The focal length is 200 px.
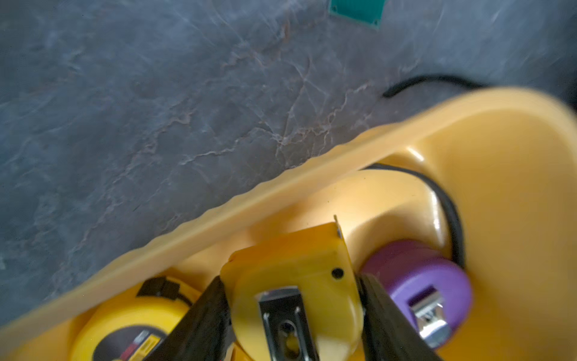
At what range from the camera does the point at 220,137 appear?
111mm

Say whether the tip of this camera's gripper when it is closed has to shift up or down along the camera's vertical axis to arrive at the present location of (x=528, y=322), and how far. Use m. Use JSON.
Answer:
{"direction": "down", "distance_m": 0.022}

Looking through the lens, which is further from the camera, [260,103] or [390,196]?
[390,196]

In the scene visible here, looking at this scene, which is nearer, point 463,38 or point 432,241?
point 463,38

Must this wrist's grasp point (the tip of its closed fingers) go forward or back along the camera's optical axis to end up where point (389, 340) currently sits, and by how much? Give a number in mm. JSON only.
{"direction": "back", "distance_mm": 31}

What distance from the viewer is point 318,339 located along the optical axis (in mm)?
78

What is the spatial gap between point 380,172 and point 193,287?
0.440ft

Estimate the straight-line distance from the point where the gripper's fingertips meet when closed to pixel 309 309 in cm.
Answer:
2.0

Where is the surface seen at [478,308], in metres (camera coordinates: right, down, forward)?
(0.118, 0.077, 0.125)

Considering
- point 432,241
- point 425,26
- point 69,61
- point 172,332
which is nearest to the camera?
point 172,332

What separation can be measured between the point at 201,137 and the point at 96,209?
0.223 ft

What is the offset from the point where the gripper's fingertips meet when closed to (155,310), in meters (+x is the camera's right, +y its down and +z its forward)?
(-0.066, 0.011, 0.003)

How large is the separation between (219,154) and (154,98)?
0.041 meters

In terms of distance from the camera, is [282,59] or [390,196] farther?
[390,196]

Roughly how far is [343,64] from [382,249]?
11.3 cm

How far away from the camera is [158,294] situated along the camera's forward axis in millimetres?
102

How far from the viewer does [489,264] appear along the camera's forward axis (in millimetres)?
119

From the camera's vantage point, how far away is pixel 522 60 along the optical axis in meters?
0.128

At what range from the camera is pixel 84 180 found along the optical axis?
4.17 inches

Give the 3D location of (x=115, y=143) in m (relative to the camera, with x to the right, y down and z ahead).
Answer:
(-0.091, -0.016, 0.105)

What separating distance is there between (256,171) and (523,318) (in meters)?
0.163

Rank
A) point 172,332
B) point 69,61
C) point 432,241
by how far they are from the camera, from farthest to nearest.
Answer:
point 432,241 → point 69,61 → point 172,332

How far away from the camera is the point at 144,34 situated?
97mm

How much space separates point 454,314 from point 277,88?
16.4cm

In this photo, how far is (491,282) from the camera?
0.120 meters

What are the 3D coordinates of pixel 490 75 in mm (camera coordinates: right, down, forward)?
(127, -60, 127)

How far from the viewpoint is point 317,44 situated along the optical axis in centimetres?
10.8
